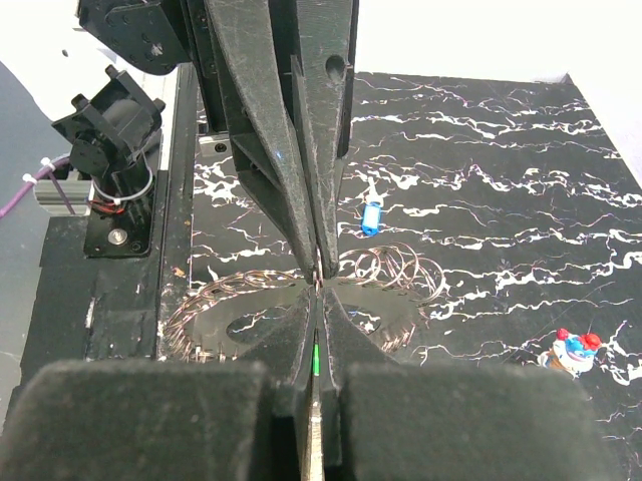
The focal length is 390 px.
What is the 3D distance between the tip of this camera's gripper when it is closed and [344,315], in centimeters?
3.7

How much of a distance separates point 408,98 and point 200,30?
0.560 metres

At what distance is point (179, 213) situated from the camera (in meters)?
0.488

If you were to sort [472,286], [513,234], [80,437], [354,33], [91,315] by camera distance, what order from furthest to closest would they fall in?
[513,234] > [472,286] > [91,315] > [354,33] > [80,437]

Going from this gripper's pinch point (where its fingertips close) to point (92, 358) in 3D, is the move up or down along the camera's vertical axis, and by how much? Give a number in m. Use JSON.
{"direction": "down", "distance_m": 0.093}

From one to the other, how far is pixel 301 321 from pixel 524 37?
803 mm

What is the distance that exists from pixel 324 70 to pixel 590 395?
0.492 m

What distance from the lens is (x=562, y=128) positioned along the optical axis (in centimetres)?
68.0

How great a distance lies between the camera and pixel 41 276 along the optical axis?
415 mm

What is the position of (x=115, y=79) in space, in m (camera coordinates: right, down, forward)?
(-0.193, -0.154, 0.364)

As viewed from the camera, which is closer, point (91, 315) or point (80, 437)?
point (80, 437)

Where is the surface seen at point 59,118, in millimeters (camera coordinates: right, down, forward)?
(-241, -116, 358)

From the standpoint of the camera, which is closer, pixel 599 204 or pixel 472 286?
pixel 472 286

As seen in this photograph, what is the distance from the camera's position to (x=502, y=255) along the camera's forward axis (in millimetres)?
524

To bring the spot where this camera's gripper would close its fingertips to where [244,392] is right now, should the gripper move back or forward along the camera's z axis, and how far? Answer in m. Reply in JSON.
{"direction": "back", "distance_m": 0.117}

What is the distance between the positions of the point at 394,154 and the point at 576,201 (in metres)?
0.291

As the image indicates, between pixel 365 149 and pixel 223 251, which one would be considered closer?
pixel 223 251

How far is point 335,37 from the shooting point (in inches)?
5.67

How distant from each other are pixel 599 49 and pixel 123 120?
0.814 m

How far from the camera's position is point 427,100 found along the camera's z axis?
65.8cm

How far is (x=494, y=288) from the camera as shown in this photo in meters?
0.497

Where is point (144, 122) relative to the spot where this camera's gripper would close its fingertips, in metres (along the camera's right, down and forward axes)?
(-0.174, -0.141, 0.238)

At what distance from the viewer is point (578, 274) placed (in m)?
0.530

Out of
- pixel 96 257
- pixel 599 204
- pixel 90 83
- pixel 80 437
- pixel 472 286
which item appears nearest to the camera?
pixel 80 437

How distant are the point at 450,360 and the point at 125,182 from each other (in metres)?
0.416

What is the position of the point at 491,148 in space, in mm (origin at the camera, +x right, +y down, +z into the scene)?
(270, -153, 624)

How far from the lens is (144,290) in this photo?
0.430 meters
